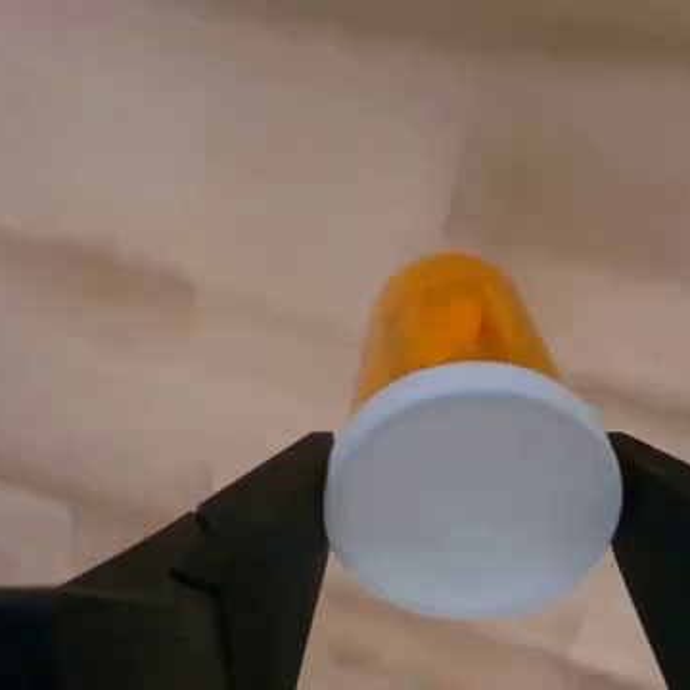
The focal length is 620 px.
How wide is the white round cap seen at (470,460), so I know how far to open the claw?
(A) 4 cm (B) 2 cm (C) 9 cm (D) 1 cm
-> (A)
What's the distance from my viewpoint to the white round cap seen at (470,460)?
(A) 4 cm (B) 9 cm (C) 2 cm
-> (B)
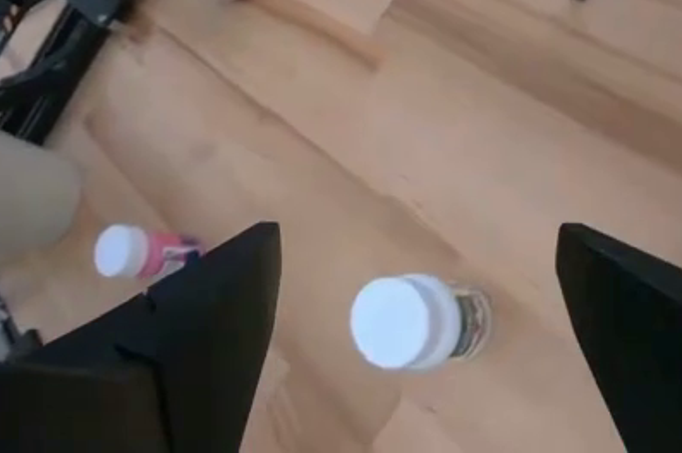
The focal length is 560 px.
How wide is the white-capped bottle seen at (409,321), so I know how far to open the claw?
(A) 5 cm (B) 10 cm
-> (A)
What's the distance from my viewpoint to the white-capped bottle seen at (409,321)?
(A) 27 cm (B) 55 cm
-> (A)
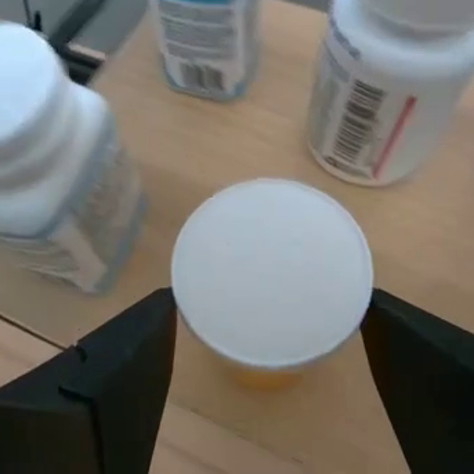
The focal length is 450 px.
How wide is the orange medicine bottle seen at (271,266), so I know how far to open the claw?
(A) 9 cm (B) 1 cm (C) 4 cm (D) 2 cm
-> (C)
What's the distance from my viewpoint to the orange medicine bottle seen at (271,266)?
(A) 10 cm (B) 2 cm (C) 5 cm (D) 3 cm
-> (A)
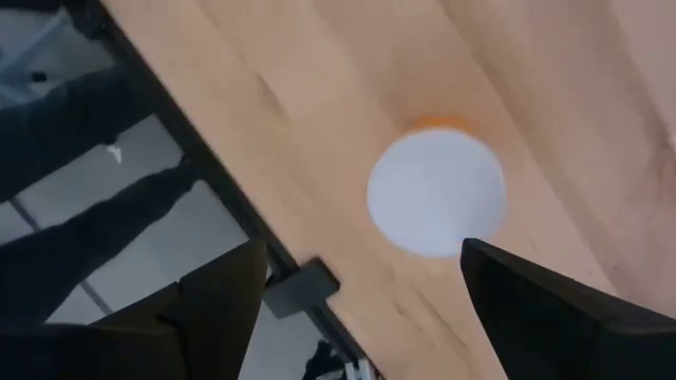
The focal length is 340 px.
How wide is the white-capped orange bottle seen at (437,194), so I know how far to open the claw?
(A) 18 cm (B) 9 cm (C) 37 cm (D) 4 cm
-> (D)
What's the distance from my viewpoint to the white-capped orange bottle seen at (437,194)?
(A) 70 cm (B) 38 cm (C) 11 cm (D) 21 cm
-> (C)
